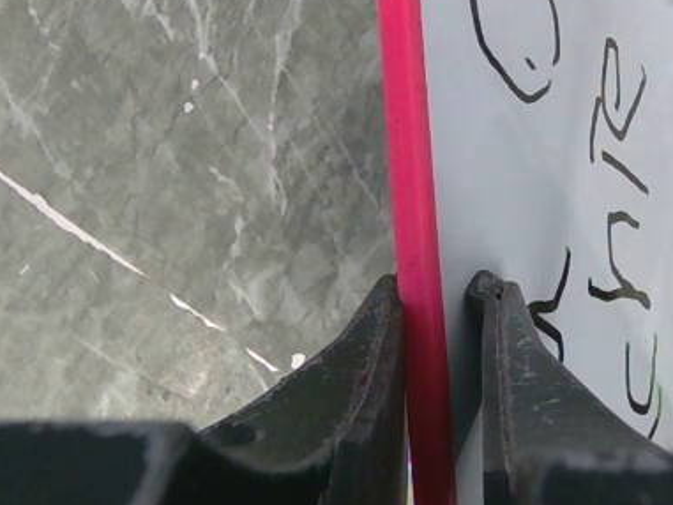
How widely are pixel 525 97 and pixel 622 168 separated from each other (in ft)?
0.22

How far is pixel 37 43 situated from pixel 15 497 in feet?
1.12

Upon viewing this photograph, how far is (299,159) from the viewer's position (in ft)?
1.16

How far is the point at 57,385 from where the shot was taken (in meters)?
0.35

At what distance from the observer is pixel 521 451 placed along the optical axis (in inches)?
2.78

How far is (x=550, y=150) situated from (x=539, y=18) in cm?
3.1

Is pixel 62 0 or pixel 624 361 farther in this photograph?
pixel 62 0

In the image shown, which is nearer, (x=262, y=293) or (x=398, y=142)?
(x=398, y=142)

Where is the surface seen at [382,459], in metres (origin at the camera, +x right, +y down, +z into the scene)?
(0.006, 0.025, 0.093)

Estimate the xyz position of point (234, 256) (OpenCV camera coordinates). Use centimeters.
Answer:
(-4.3, 0.1, 35.1)

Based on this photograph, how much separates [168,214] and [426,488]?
0.25 m

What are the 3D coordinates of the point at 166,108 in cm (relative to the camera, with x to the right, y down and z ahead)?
(-7.2, -6.3, 34.9)

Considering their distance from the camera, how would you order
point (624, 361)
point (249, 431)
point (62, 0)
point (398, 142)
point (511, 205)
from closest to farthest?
1. point (249, 431)
2. point (398, 142)
3. point (511, 205)
4. point (624, 361)
5. point (62, 0)

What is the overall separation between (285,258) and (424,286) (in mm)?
230

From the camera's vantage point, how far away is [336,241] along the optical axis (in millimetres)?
354

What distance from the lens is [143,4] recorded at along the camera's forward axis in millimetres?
348

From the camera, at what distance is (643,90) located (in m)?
0.24

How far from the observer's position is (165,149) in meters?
0.35

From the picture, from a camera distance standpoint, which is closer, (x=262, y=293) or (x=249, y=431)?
(x=249, y=431)

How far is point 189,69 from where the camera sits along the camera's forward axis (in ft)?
1.15

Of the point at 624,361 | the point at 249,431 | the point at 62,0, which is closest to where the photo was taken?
the point at 249,431

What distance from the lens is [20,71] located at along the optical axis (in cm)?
34.6

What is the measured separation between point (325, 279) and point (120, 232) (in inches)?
3.49
